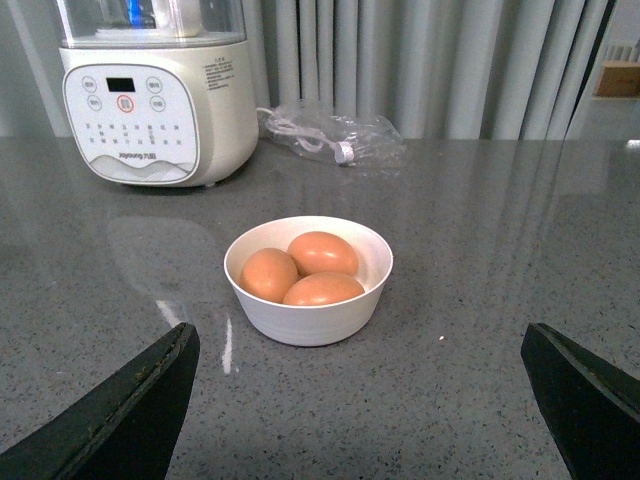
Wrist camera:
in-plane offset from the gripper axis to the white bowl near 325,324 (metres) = left by 0.006 / down by 0.093
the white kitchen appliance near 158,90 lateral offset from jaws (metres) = left by 0.175
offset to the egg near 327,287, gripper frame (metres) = left by 0.004 / down by 0.079 / forward by 0.129
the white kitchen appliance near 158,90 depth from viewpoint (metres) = 0.402
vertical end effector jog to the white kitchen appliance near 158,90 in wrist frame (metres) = up by 0.004
